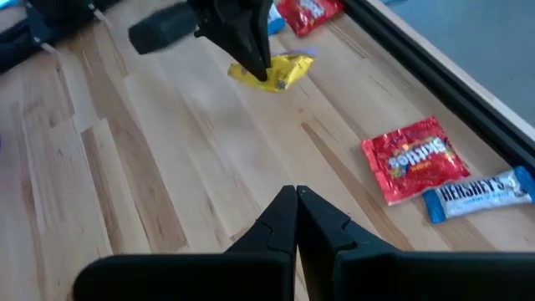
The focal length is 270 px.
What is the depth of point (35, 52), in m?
0.478
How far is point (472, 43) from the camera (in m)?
1.239
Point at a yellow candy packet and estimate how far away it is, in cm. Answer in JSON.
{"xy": [292, 62], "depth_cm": 27.4}
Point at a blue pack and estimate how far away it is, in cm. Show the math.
Position in the image: (457, 199)
Edges: (476, 179), (483, 209)
Size in pixels = sqrt((483 - 476)**2 + (209 - 179)**2) = 31 px
Actual size ~ 2.7 cm
Distance = focal length * actual size / size in pixels = 270 * 2.7 / 31 = 23.5 cm
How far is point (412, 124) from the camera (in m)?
0.290
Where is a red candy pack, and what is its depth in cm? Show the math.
Position in the image: (415, 160)
Edges: (375, 173), (451, 145)
Size in pixels = sqrt((451 - 375)**2 + (173 - 145)**2) = 81 px
Actual size ~ 8.1 cm
Distance = focal length * actual size / size in pixels = 270 * 8.1 / 81 = 27.0 cm
